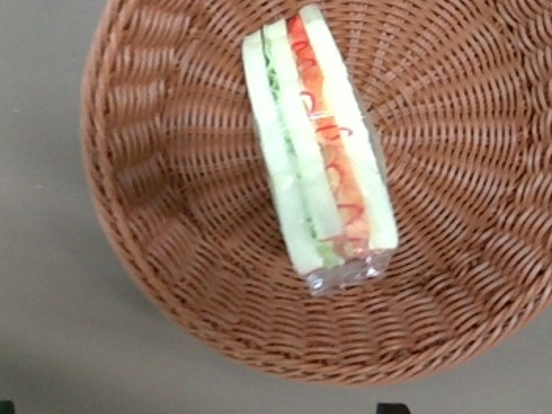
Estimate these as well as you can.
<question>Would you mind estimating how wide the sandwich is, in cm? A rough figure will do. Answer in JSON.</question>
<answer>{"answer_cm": 5}</answer>
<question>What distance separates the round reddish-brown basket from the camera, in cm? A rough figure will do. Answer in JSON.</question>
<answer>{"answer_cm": 37}</answer>
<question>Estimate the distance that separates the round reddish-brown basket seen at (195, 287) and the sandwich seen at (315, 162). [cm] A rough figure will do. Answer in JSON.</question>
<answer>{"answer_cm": 13}</answer>
